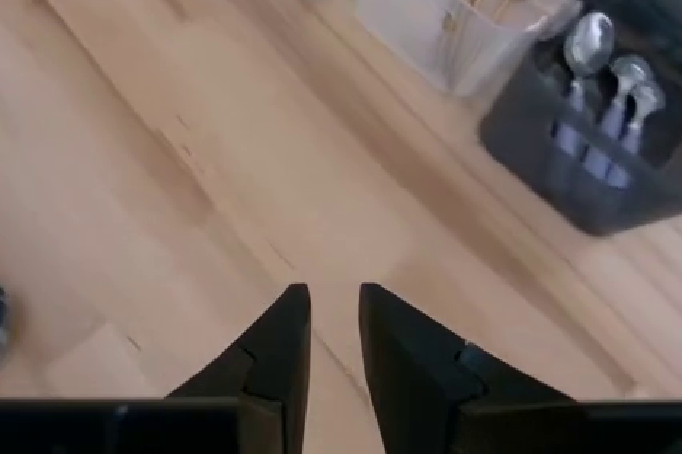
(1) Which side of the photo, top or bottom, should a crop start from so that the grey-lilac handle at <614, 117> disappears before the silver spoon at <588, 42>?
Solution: bottom
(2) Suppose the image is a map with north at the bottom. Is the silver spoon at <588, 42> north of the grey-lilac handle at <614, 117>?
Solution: no
